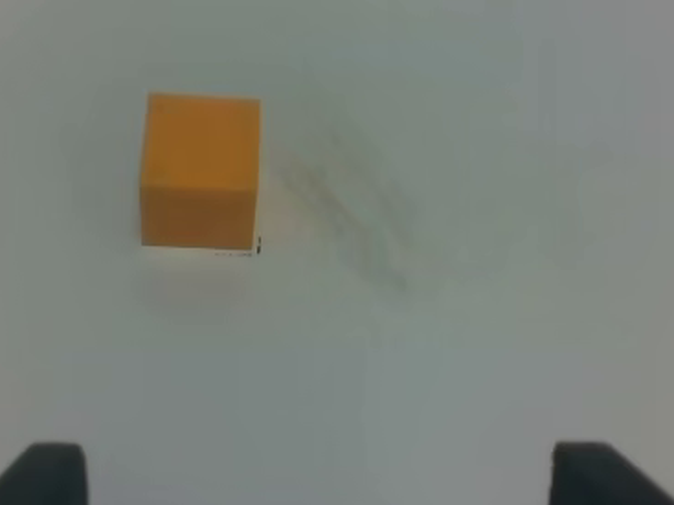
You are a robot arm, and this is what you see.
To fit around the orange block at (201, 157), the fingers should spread 4 centimetres.
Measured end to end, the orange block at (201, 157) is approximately 6 centimetres.
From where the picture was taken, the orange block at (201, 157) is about 38 centimetres away.
